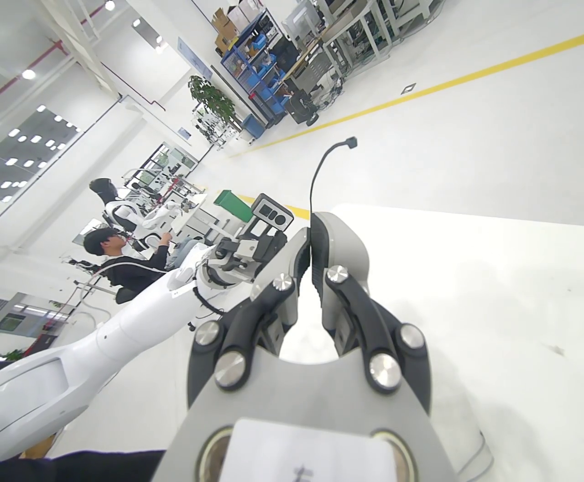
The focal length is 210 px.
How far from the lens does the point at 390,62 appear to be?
275.2 cm

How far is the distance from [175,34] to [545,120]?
6081 mm

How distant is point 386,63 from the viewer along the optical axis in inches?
111.26

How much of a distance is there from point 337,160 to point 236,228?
66.21 inches

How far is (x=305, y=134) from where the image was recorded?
10.895 feet

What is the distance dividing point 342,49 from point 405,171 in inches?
127.49

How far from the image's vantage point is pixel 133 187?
5.59 meters

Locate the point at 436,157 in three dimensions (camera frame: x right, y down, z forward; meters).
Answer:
(0.873, -0.466, 1.394)

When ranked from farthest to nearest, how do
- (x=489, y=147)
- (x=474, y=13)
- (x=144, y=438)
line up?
(x=474, y=13)
(x=144, y=438)
(x=489, y=147)

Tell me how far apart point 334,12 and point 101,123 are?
241.85 inches

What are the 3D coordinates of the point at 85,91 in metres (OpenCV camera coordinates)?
(-5.668, -3.391, 5.108)

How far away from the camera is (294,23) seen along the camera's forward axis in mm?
3225

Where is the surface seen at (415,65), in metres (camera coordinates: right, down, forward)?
(1.193, -1.807, 2.292)

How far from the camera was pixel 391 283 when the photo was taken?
41.7cm

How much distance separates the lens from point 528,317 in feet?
0.90

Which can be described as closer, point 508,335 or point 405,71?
point 508,335

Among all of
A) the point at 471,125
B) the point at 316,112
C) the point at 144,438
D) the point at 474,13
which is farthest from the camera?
the point at 316,112

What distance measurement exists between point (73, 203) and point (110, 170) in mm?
1195

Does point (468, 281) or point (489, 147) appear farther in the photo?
point (489, 147)

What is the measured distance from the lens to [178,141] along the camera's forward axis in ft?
20.49

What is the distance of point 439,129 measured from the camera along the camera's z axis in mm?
1524

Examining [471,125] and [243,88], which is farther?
[243,88]

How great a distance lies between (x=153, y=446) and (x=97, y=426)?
4.787ft
